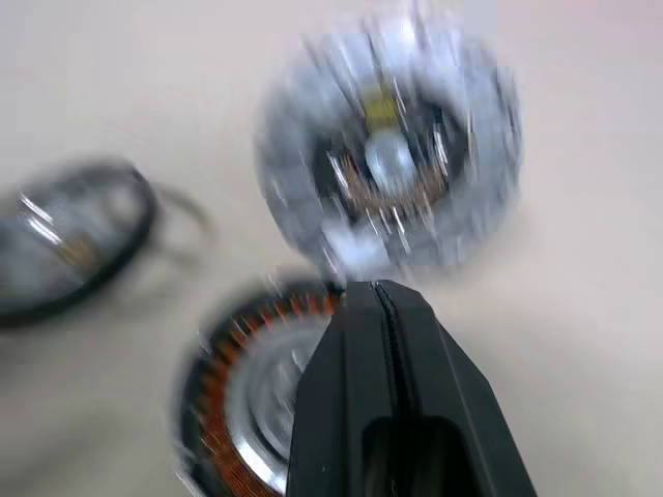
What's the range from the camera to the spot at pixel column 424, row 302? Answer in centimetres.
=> The camera is separated from the spot at pixel column 424, row 302 by 7.8 cm.
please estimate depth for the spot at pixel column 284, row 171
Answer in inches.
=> In this image, the depth of the spot at pixel column 284, row 171 is roughly 5.4 in.
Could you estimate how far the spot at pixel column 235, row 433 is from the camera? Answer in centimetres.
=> From the lens, the spot at pixel column 235, row 433 is about 12.3 cm away.
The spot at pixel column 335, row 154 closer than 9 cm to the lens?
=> Nope
